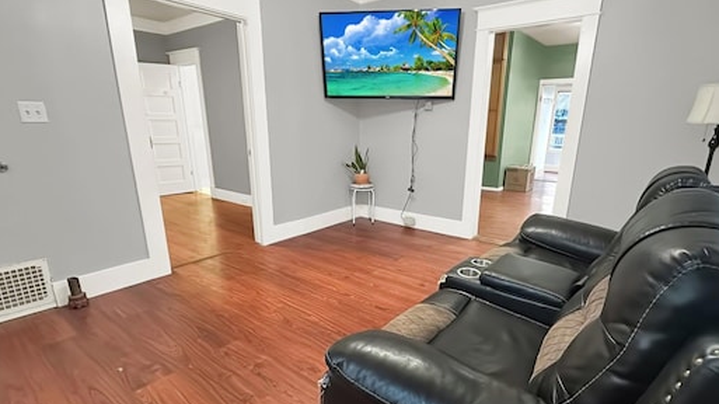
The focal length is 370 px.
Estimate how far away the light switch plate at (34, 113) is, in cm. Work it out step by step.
Edges: (18, 112), (47, 112)
Physical size ≈ 16.9 cm
Size in pixels = 47 - 18 = 29 px
Depth = focal length · physical size / size in pixels = 370 · 16.9 / 29 = 215.6 cm
